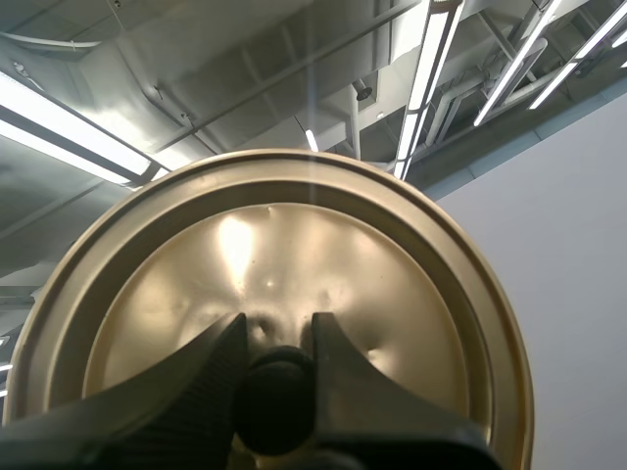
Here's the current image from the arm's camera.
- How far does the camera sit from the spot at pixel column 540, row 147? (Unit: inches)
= 16.4
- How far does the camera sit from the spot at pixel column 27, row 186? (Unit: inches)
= 66.7
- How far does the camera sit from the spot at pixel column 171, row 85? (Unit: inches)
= 61.0
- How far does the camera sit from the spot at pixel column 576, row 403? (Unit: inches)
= 13.6
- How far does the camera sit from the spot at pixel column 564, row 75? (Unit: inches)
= 111.8
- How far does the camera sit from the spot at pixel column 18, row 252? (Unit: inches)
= 82.5
